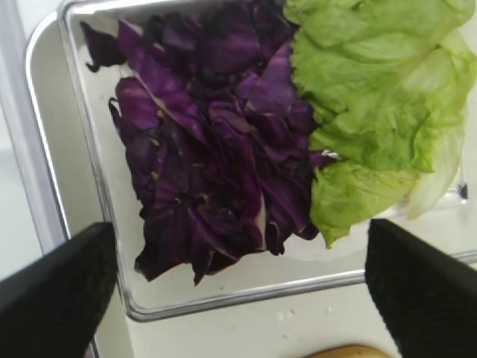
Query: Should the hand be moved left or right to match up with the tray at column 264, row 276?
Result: right
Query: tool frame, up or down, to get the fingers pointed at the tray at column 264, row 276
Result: down
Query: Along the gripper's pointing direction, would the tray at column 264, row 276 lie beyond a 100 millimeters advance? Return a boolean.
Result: false
